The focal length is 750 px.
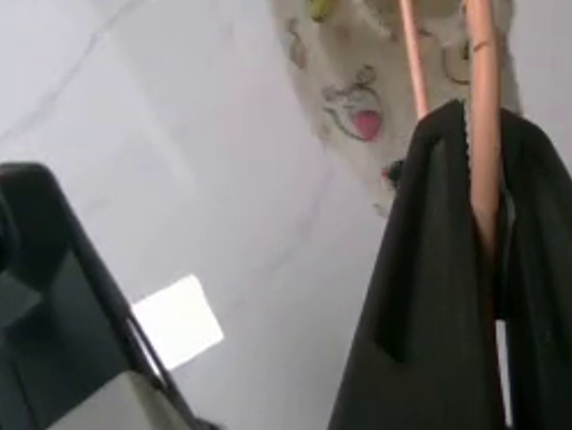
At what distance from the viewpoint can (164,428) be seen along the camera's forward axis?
1.439ft

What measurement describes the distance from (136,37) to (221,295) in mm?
818

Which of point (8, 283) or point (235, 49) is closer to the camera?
point (8, 283)

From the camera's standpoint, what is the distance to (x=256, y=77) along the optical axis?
5.628ft

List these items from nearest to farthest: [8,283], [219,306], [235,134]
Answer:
[8,283] → [219,306] → [235,134]

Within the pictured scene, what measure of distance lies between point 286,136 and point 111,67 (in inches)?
21.50

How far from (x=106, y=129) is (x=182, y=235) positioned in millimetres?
385

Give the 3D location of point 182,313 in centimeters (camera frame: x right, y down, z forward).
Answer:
(-18.0, 17.6, 141.3)

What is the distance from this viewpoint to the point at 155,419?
0.441 m

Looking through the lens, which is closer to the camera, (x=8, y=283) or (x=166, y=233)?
(x=8, y=283)

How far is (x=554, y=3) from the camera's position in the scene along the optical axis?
161.0 cm

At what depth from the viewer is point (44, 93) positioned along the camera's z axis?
188.7 cm

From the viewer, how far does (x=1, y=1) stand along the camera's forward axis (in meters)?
2.175

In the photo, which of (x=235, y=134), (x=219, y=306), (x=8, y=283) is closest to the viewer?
(x=8, y=283)

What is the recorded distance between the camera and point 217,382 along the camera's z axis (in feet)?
4.322

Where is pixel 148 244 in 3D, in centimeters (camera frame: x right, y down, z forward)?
(-26.2, 5.6, 152.8)

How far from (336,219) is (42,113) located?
32.21 inches

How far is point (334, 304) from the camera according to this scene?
4.371 feet

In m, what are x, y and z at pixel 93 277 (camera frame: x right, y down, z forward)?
(-0.122, 0.039, 0.511)

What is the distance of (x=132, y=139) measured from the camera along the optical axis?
1.713 m

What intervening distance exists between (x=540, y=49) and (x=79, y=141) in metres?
1.051

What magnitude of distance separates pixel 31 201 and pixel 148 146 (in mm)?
1155
